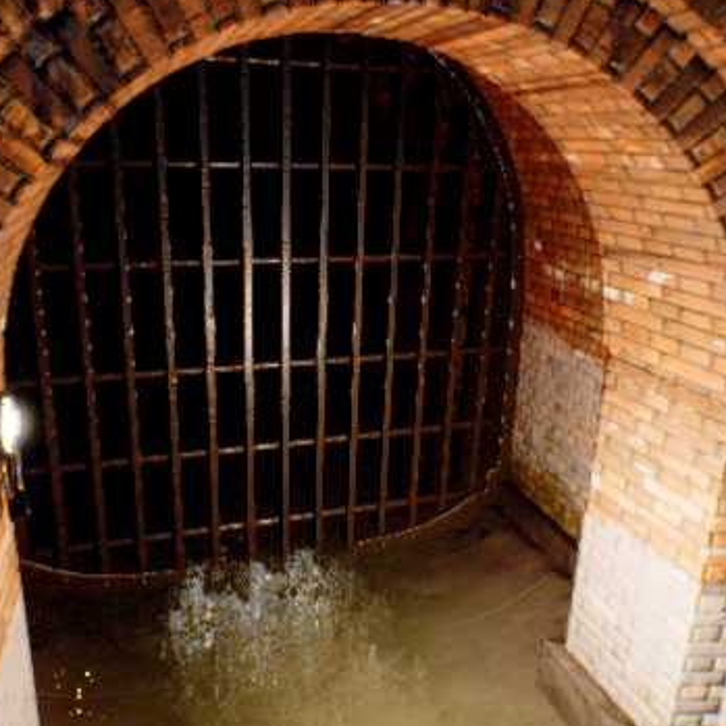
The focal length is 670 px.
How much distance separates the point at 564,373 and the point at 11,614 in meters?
4.17

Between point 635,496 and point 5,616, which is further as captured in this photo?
point 635,496

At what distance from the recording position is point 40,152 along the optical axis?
6.37 ft

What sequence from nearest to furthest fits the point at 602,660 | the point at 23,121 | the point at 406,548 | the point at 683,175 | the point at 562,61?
the point at 23,121 → the point at 562,61 → the point at 683,175 → the point at 602,660 → the point at 406,548

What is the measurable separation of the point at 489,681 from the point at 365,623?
1131 mm

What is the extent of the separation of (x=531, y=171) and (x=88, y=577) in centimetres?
479

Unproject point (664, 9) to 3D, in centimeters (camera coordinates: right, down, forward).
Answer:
(111, -131, 247)

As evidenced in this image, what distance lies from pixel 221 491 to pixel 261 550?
1451mm

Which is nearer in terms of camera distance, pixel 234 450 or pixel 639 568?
pixel 639 568

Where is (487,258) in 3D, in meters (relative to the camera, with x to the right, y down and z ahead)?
(1.05, -0.90, 5.72)

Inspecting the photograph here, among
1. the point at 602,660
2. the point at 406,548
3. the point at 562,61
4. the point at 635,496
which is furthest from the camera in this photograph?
the point at 406,548

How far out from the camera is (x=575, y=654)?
4452 millimetres

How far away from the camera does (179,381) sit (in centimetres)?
1055

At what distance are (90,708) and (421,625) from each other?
2438mm

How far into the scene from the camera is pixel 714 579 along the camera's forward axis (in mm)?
3467

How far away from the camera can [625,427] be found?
151 inches

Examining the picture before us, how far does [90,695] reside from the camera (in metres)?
4.43

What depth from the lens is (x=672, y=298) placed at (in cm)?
331

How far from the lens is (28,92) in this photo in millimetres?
1869

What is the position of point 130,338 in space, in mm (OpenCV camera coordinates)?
(-1748, -194, 4888)

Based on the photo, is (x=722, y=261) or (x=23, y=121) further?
(x=722, y=261)

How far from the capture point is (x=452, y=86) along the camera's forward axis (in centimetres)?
518

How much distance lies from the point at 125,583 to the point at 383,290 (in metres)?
3.23
